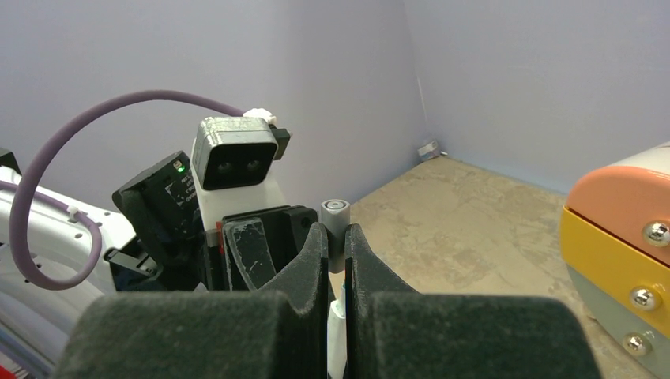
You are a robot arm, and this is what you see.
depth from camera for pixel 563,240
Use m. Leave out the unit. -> 0.404
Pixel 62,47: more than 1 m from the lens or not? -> no
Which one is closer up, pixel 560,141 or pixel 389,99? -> pixel 560,141
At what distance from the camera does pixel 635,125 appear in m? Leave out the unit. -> 0.512
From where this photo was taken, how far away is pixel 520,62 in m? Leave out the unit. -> 0.626
